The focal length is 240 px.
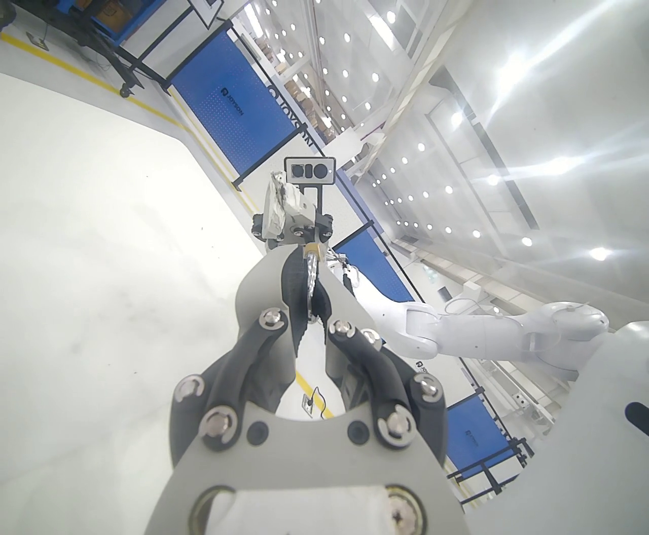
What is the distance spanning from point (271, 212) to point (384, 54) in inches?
256.32

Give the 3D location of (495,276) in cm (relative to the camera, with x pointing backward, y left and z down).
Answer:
(-604.9, -460.0, 26.0)

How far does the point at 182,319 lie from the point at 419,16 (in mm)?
5903

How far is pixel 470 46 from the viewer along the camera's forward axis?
11.667ft

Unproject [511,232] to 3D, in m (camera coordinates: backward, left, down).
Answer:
(-5.110, -4.284, -0.750)

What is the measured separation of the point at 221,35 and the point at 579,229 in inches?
236.71

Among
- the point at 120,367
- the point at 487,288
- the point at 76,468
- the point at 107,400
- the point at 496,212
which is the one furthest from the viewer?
the point at 487,288

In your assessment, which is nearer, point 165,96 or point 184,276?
point 184,276

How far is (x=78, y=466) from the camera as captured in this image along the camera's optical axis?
156 mm

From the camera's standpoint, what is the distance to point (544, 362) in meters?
0.411

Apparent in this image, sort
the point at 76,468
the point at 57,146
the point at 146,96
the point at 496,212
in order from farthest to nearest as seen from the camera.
the point at 496,212
the point at 146,96
the point at 57,146
the point at 76,468

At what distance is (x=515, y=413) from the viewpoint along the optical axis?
439.0 cm

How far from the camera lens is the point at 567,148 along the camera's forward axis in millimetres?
3261

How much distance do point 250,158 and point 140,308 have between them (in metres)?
3.146

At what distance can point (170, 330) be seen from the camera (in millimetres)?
299

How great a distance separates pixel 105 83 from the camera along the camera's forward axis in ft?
5.705

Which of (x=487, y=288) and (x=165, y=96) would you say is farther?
(x=487, y=288)

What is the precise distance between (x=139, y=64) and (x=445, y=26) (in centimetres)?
435.1

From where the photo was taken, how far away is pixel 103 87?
169.1 centimetres

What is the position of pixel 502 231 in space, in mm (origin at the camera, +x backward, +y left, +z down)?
(-5330, -4231, -791)

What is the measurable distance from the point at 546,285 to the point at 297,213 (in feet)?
22.607

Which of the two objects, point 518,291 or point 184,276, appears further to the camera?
point 518,291

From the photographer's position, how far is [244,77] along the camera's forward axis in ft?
9.104
